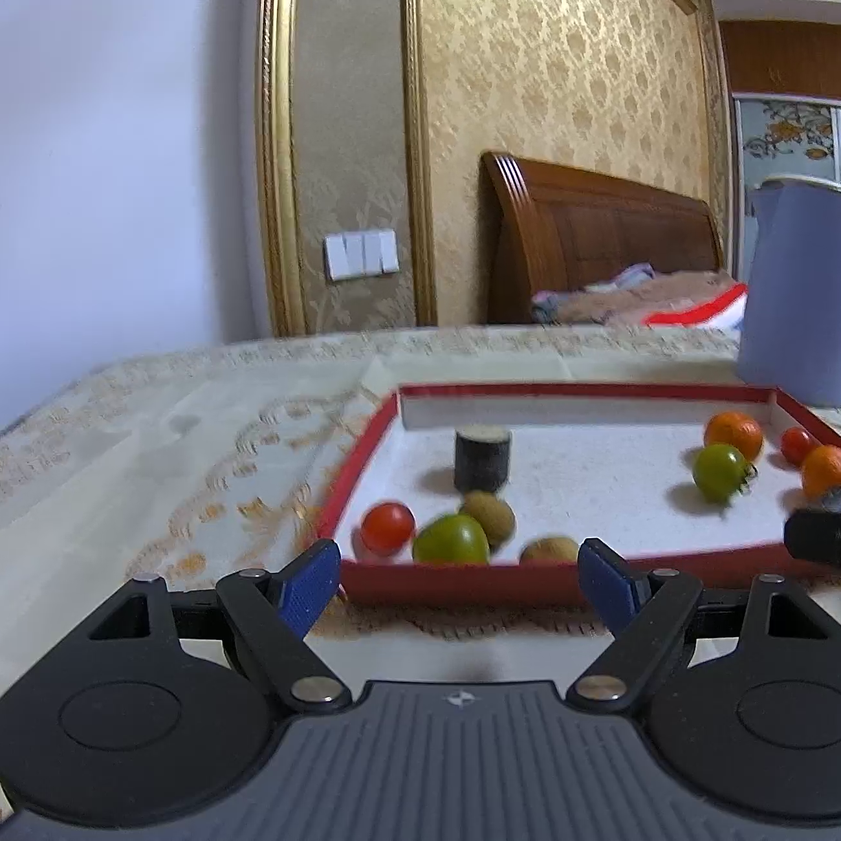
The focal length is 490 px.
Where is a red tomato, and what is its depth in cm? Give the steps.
Location: (387, 526)
Edge pixels: (366, 547), (407, 507)
Size in pixels = sqrt((407 - 366)**2 + (547 - 507)**2) = 57 px
Physical size ~ 2.8 cm
Depth = focal length * physical size / size in pixels = 490 * 2.8 / 57 = 24.1 cm
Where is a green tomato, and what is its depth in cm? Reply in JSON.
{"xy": [721, 471], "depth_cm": 24.9}
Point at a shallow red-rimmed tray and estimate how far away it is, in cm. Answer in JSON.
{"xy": [602, 457], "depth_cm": 31.7}
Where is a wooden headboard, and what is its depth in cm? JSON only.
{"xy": [574, 226], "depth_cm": 135.3}
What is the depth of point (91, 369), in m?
0.688
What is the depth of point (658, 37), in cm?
163.9
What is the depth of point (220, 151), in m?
0.750
